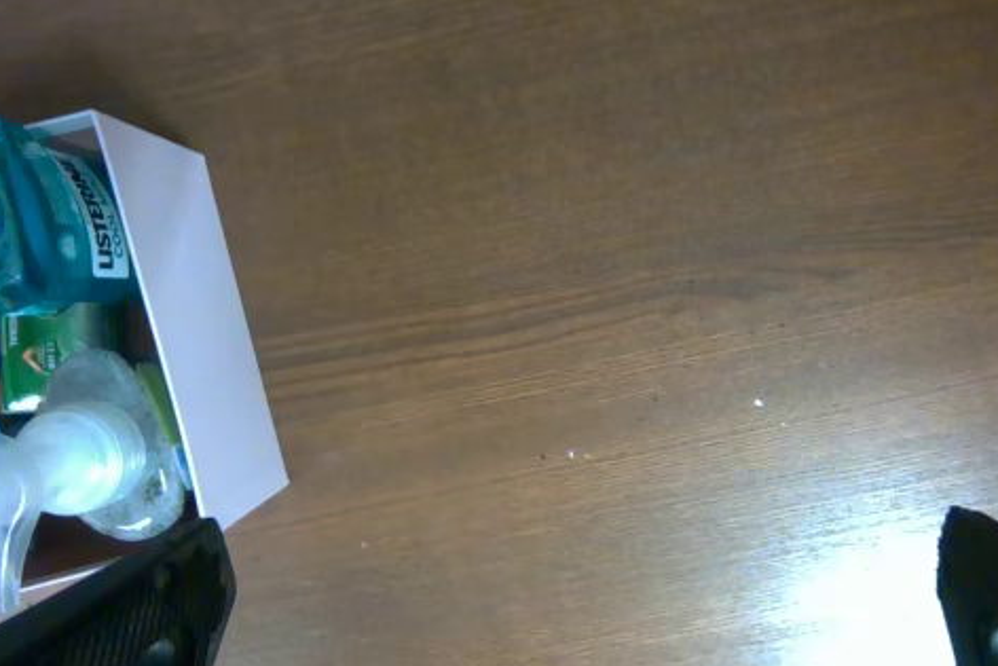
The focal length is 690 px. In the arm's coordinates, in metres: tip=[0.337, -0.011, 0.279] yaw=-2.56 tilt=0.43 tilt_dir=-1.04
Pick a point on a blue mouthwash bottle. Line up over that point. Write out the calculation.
Blue mouthwash bottle: pixel (3, 204)
Spot straight below the gripper: (550, 371)
Offset right in the picture ≈ -0.199 m
Offset up in the picture ≈ 0.072 m
Picture right, in the arm's axes = (cos(yaw), sin(yaw)) = (cos(-2.56), sin(-2.56)) = (-0.836, -0.549)
Picture up, in the arm's axes = (-sin(yaw), cos(yaw)) = (0.549, -0.836)
Move = offset right · picture right + offset up · picture up = -0.199 · (-0.836, -0.549) + 0.072 · (0.549, -0.836) = (0.206, 0.049) m
Target = tip + move = (0.337, -0.011) + (0.206, 0.049) = (0.543, 0.038) m
Length of the move = √(0.206² + 0.049²) = 0.212 m
Lined up to begin with (within 0.02 m)? 0.212 ≥ 0.02, so no
